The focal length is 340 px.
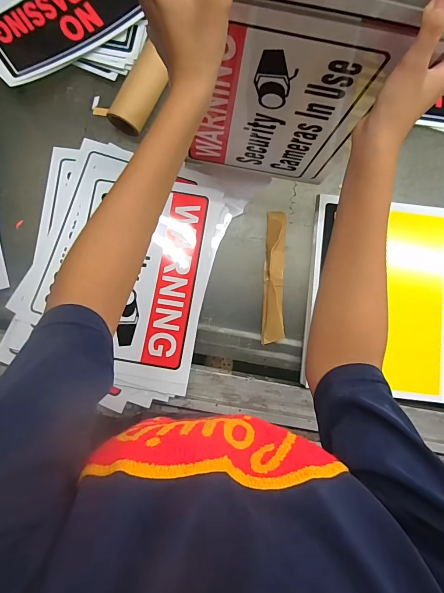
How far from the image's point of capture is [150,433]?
27.5 centimetres

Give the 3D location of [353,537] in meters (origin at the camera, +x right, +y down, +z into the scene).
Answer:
(0.080, 0.145, 0.224)

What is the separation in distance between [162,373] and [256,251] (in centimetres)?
27.7

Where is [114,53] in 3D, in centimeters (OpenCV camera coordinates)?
(-21.0, -47.5, 60.4)

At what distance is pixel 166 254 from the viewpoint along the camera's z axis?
60.4 centimetres

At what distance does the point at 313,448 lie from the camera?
29.7cm

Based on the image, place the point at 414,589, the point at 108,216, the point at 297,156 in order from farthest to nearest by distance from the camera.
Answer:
the point at 297,156
the point at 108,216
the point at 414,589

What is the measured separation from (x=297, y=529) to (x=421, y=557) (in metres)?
0.075

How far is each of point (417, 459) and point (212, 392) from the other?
398 mm

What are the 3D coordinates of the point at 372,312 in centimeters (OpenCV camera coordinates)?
(15.9, 1.5, 36.6)

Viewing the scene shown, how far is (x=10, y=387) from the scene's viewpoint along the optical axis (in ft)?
0.790

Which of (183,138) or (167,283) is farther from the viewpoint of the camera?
(167,283)

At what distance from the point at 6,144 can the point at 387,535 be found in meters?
0.791

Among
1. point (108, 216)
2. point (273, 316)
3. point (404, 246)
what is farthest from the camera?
point (404, 246)

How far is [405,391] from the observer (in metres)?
0.669

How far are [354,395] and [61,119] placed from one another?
694 millimetres

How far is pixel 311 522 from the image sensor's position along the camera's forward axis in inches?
8.95

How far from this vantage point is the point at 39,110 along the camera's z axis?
62.6cm

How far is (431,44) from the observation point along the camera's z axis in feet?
0.902

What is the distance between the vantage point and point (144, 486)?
0.736 feet

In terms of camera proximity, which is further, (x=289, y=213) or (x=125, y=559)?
(x=289, y=213)

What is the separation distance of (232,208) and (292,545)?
20.77 inches

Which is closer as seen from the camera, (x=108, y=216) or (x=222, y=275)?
(x=108, y=216)
